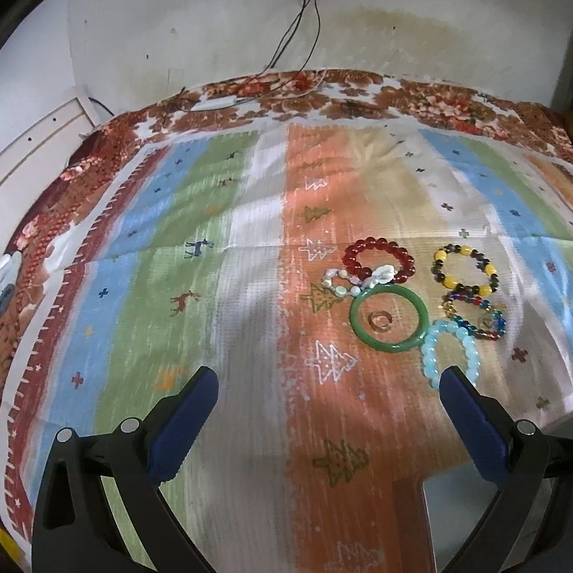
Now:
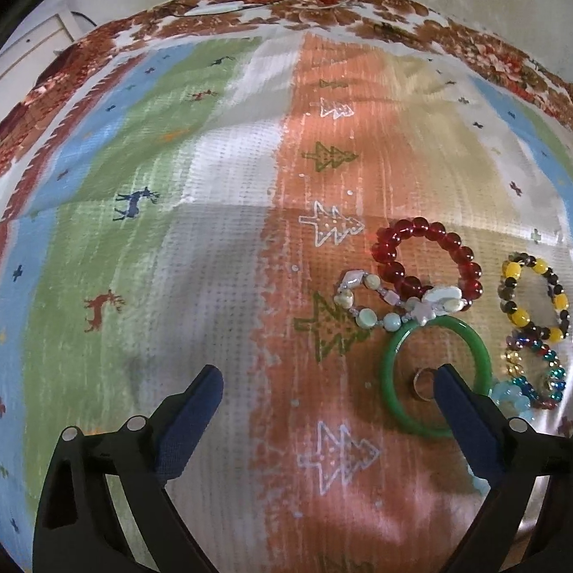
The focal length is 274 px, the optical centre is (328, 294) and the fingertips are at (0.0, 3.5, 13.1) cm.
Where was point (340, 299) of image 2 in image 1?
[324, 282]
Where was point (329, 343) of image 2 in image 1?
[320, 304]
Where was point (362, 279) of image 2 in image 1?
[336, 273]
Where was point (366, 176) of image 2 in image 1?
[336, 221]
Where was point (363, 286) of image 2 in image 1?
[337, 276]
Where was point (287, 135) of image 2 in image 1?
[286, 204]
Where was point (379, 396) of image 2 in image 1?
[352, 329]
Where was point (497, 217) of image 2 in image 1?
[428, 227]
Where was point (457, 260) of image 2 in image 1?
[397, 256]
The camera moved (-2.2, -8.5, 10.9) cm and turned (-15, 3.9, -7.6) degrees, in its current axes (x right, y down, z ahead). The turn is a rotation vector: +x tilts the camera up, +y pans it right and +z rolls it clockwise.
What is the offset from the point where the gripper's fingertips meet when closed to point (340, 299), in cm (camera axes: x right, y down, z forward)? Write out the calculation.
Match in image 1: (324, 282)
Lens distortion: small
Corrected for the turn = (324, 282) rotated by (15, -3.9, 7.6) degrees = (311, 206)
Parallax in y = 206 - 299 = -93 px
Pixels from centre = 206 - 294 = -88 px
Depth = (focal length · move down - pixels from centre · move ahead) / parallax = (274 · (-8.5) - (-88) · 10.9) / (-93) = (-2329 - (-959.2)) / (-93) = -1369.8 / (-93) = 14.7 cm
Right of the camera = (x - centre x) · depth / focal length = (340 - 328) · 14.7 / 274 = 0.6 cm
Down from the camera = (y - centre y) · depth / focal length = (299 - 294) · 14.7 / 274 = 0.3 cm
From the fingertips = (right, down, depth) - fingertips = (0.6, 0.3, 14.7) - (0.0, 3.5, 13.1) = (0.6, -3.2, 1.6) cm
Is that point where the fingertips would close? no
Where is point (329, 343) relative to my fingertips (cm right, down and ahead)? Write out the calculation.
Match in image 1: (320, 304)
Lens distortion: small
Corrected for the turn = (320, 304) rotated by (15, -3.9, 7.6) degrees = (304, 229)
Parallax in y = 229 - 343 = -114 px
Pixels from centre = 229 - 294 = -65 px
Depth = (focal length · move down - pixels from centre · move ahead) / parallax = (274 · (-8.5) - (-65) · 10.9) / (-114) = (-2329 - (-708.5)) / (-114) = -1620.5 / (-114) = 14.2 cm
Right of the camera = (x - centre x) · depth / focal length = (329 - 328) · 14.2 / 274 = 0.1 cm
Down from the camera = (y - centre y) · depth / focal length = (343 - 294) · 14.2 / 274 = 2.5 cm
From the fingertips = (right, down, depth) - fingertips = (0.1, 2.5, 14.2) - (0.0, 3.5, 13.1) = (0.1, -1.0, 1.1) cm
Is that point where the fingertips would close? maybe
